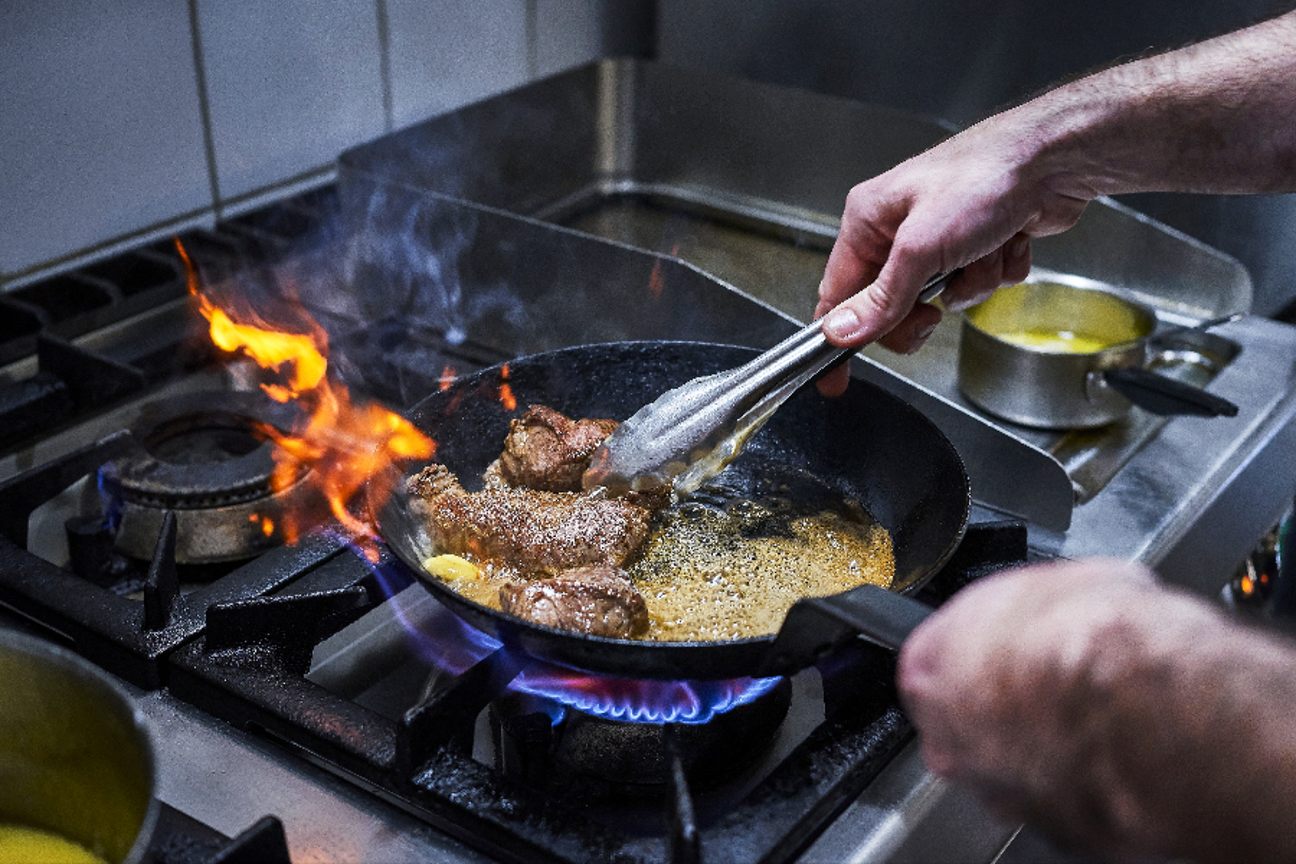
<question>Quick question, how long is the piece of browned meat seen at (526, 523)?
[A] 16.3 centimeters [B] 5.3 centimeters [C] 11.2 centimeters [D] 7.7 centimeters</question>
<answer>C</answer>
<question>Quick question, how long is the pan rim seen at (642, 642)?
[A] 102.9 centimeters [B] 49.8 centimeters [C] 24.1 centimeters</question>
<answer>C</answer>
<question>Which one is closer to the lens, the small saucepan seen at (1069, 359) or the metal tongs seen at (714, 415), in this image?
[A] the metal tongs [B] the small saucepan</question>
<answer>A</answer>
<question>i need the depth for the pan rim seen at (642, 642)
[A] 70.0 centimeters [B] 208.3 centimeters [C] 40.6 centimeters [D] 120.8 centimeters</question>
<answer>A</answer>
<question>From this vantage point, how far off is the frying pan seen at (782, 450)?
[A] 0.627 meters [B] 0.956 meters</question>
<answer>B</answer>
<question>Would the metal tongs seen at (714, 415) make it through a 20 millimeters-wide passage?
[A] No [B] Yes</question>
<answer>A</answer>
